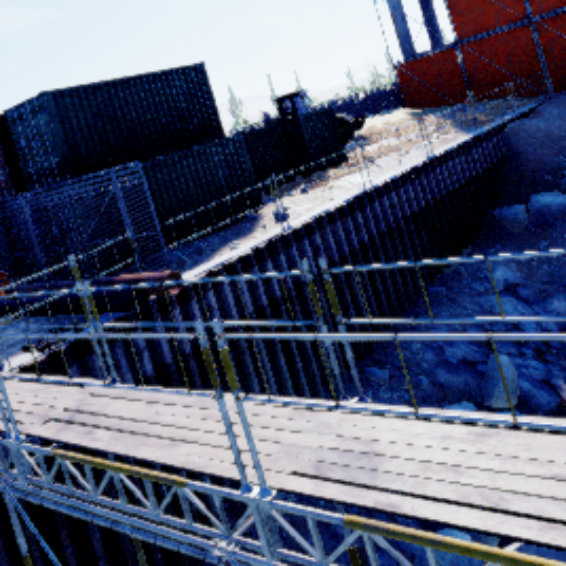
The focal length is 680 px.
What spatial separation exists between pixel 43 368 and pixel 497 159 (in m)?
19.9

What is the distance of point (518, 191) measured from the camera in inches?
1003

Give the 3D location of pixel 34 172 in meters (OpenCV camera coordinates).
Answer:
(-7.23, -3.29, 19.01)

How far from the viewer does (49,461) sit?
469 inches

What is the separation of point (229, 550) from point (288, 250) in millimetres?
10945

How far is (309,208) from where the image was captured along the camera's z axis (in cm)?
1959

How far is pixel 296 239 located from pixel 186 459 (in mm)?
10792

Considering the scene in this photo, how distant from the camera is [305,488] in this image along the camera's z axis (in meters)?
5.59

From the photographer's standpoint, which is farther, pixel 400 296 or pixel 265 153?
pixel 265 153

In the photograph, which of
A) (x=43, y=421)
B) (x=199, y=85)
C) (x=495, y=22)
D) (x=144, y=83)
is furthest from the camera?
(x=495, y=22)

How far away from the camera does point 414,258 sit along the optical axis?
21058 millimetres

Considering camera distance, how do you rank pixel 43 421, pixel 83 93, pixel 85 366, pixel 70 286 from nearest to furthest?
pixel 43 421, pixel 85 366, pixel 70 286, pixel 83 93

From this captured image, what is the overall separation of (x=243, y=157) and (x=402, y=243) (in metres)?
5.48

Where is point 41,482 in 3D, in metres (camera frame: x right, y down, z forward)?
(-2.82, 2.20, 8.29)

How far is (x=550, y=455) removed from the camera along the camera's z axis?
5.11 meters

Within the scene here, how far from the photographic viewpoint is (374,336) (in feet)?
14.6

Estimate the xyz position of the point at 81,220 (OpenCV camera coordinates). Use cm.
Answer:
(-522, -170, 1717)

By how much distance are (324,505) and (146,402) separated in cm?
775

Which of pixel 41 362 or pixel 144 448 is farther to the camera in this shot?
pixel 41 362

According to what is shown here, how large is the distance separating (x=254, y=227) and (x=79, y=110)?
232 inches

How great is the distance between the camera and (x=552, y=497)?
4.69m

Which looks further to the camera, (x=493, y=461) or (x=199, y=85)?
(x=199, y=85)

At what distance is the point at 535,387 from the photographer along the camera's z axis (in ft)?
57.8
